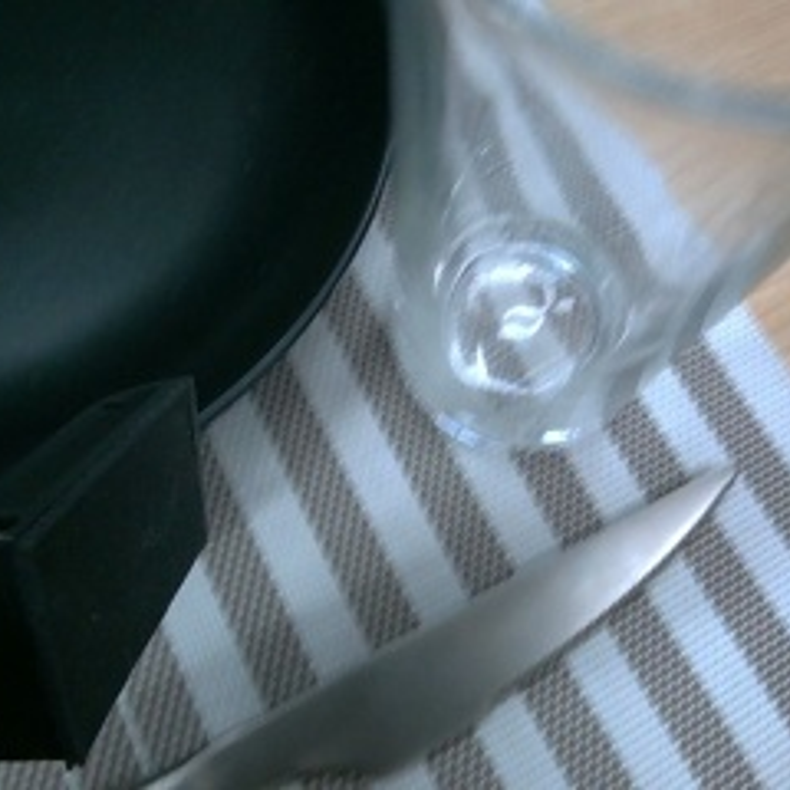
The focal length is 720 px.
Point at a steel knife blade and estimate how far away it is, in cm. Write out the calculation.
Location: (515, 613)
Edge pixels: (434, 623), (487, 715)
Size in the image = sqrt((487 - 434)^2 + (715 - 623)^2) = 106 px
Real size: about 2.0 cm
Depth = focal length * real size / size in the image = 720 * 2.0 / 106 = 13.6 cm
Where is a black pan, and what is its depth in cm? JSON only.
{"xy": [21, 248], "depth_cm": 15.7}
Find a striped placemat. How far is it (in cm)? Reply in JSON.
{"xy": [663, 659], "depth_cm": 14.8}
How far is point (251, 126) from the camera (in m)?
0.172
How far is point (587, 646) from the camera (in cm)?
14.7
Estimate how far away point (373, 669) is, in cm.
13.8
